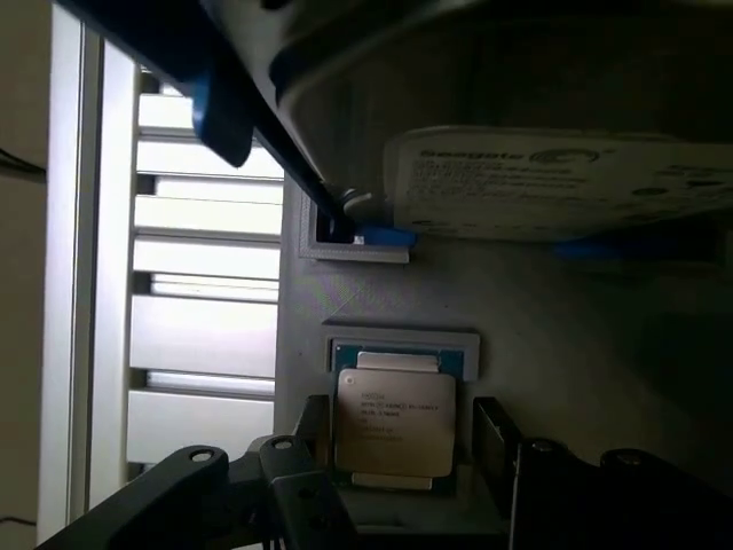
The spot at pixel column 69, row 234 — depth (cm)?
Looks like 17.9 cm.
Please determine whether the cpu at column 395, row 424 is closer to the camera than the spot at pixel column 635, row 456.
No
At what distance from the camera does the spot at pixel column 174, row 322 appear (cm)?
The camera is 18.0 cm from the spot at pixel column 174, row 322.
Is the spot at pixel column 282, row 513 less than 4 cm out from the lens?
No
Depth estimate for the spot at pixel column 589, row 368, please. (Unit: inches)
Maybe 6.6 in.
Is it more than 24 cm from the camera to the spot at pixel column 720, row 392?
No
